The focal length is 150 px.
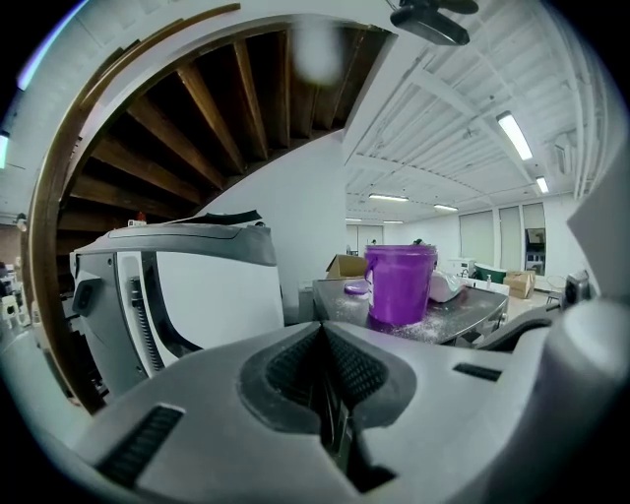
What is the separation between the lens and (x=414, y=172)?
251.6 cm

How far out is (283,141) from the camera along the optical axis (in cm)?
127.7

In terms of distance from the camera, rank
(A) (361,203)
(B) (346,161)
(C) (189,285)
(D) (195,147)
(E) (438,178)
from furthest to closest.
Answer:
(A) (361,203)
(E) (438,178)
(B) (346,161)
(D) (195,147)
(C) (189,285)

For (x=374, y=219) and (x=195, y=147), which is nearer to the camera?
(x=195, y=147)

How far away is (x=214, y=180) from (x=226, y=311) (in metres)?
1.396

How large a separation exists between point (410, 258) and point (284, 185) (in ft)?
5.021

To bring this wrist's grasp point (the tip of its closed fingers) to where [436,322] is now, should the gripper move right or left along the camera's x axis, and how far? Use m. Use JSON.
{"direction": "right", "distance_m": 0.242}

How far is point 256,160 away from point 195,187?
0.671 meters

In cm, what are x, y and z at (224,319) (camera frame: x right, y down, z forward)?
(-19.4, 14.3, 26.2)

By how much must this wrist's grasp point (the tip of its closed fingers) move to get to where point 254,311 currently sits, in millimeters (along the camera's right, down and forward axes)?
(-153, 86, 199)

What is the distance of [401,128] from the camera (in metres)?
1.503

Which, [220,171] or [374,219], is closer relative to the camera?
[220,171]

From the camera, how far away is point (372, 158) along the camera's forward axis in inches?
91.10

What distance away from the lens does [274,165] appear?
143.1cm

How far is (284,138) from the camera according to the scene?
4.046 ft

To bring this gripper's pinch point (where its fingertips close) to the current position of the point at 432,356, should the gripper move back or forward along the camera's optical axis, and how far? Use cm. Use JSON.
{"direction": "back", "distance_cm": 6.4}

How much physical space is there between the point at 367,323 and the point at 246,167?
66.43 inches

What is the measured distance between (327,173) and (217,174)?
117.1 centimetres

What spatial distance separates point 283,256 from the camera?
1.599 metres

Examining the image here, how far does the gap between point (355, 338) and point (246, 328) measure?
30.3 centimetres

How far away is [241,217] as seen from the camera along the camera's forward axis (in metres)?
0.468

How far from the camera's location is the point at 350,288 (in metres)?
0.507

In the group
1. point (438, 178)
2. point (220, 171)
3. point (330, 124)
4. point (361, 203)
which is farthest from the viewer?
point (361, 203)

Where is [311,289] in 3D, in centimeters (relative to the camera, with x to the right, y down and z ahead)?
(-5.4, 31.2, 114.4)

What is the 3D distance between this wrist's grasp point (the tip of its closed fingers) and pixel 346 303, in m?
0.315

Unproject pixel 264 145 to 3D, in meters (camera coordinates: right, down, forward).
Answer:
(-0.497, -0.968, 1.154)
